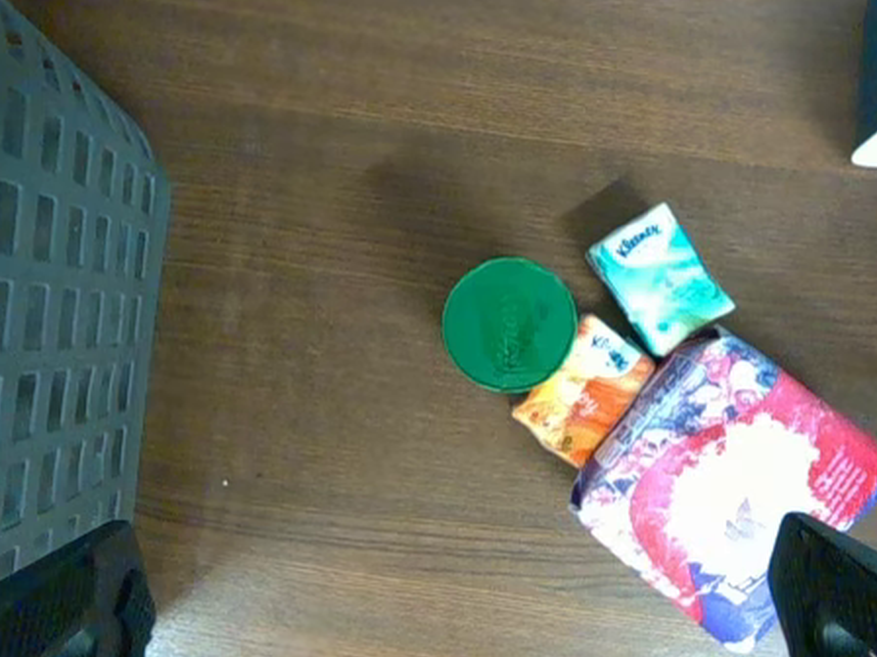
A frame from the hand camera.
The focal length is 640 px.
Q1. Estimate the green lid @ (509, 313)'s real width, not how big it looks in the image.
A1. Roughly 0.064 metres.

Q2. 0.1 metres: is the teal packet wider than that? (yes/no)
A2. No.

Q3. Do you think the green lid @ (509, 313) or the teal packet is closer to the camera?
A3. The green lid.

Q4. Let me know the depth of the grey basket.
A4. Roughly 0.240 metres.

